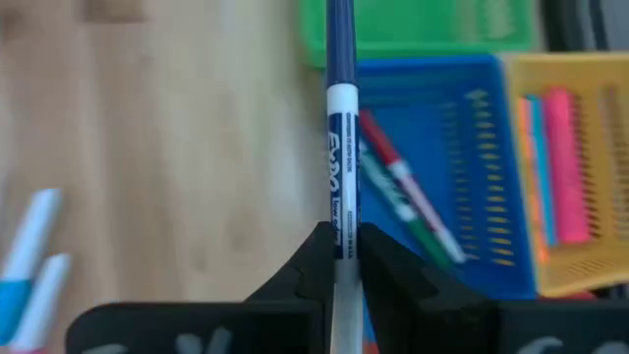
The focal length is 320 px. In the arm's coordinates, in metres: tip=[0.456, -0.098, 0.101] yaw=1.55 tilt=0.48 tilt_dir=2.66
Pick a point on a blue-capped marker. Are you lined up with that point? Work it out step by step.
Blue-capped marker: pixel (340, 156)
Going straight down, the gripper lands at: (293, 216)
Offset right in the picture ≈ -0.004 m
Offset up in the picture ≈ 0.026 m
Picture right, in the arm's axes = (cos(yaw), sin(yaw)) = (cos(1.55), sin(1.55)) = (0.021, 1.000)
Picture up, in the arm's axes = (-sin(yaw), cos(yaw)) = (-1.000, 0.021)
Move = offset right * picture right + offset up * picture up = -0.004 * (0.021, 1.000) + 0.026 * (-1.000, 0.021) = (-0.026, -0.003) m
Goal = tip + move = (0.456, -0.098) + (-0.026, -0.003) = (0.430, -0.101) m
Distance to move = sqrt((-0.026)^2 + (-0.003)^2) = 0.026 m
Lined up (within 0.02 m)? 0.026 >= 0.02, so no
